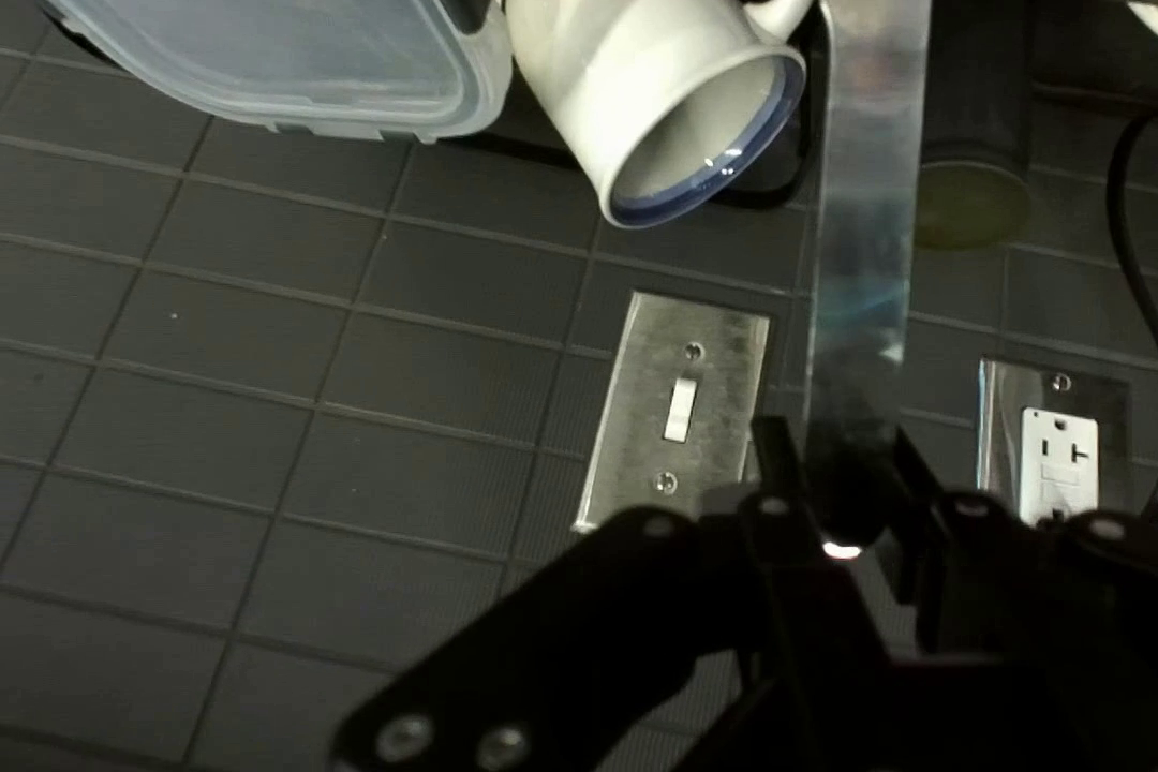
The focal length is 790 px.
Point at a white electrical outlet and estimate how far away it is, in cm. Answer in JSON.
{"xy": [1059, 446], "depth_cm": 35.0}
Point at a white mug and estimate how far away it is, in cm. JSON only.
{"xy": [665, 78], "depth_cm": 25.4}
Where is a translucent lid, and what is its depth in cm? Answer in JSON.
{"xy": [350, 68], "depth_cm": 24.9}
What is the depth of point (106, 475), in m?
0.326
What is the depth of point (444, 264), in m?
0.364
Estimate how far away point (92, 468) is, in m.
0.326
